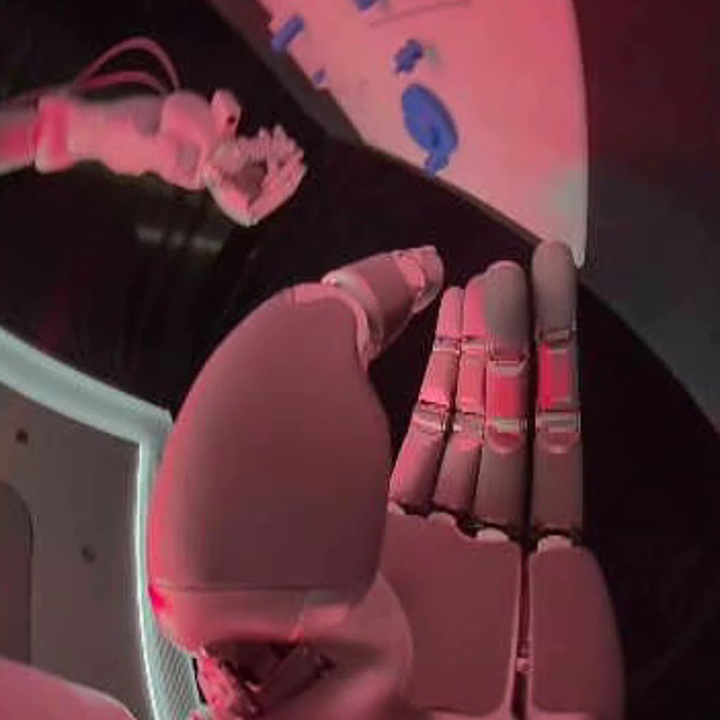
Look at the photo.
The difference in camera distance, the spot at column 386, row 128 minus the spot at column 534, row 103, is 20.0cm.
For the spot at column 421, row 132 versus the spot at column 376, row 37, the deeper object is the spot at column 421, row 132.
Given the spot at column 388, row 97 and the spot at column 433, row 120, the farther one from the lens is the spot at column 388, row 97.
From the viewpoint of this photo, the spot at column 489, row 111 is 14.2cm away.
The actual distance between the spot at column 386, row 128 and the spot at column 433, row 120 is close to 14.7cm.
The estimated distance from the spot at column 421, row 132 to the spot at column 534, row 103 is 12.1cm.
The spot at column 376, row 37 lies at a distance from the spot at column 388, row 97 of about 7.4cm.
